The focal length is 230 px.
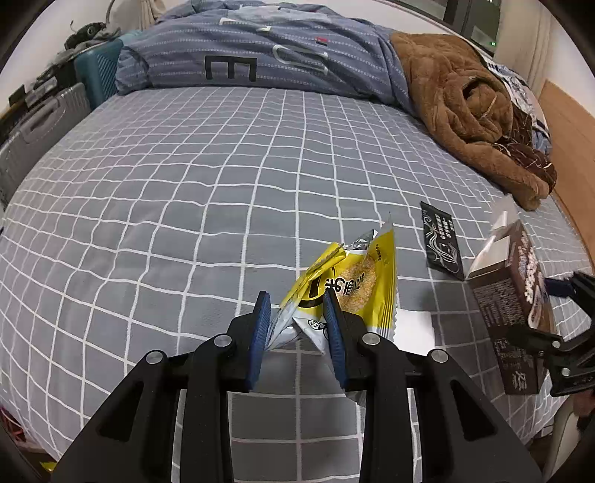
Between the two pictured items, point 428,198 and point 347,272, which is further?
point 428,198

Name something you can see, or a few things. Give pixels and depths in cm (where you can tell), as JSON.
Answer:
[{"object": "white paper slip", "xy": [415, 328], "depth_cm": 18.3}, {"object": "brown fleece garment", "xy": [464, 111], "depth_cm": 41.4}, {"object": "grey checked bed sheet", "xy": [167, 185], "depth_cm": 25.0}, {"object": "flat black packet", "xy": [442, 242], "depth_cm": 24.6}, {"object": "blue striped duvet", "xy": [260, 48], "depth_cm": 45.2}, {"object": "box", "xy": [510, 290]}]

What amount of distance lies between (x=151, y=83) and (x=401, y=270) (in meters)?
0.865

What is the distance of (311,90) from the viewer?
553 mm

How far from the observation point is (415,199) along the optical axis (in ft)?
0.980

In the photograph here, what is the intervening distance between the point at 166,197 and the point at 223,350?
0.232 m

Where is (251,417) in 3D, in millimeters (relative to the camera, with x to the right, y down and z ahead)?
(-31, 122, 125)

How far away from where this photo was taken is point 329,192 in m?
0.279

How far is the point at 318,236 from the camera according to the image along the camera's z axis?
0.760ft

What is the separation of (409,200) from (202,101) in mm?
516

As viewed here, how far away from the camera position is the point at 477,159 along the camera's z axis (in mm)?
418

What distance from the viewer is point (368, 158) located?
0.355 m

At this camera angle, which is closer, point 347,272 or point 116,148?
point 347,272

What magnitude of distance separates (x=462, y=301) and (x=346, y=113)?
19.02 inches

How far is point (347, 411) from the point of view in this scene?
13.8 cm

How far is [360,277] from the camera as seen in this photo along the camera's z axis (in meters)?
0.102

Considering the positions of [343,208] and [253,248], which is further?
[343,208]

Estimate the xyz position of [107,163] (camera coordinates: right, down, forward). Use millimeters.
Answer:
(-321, -138, 273)
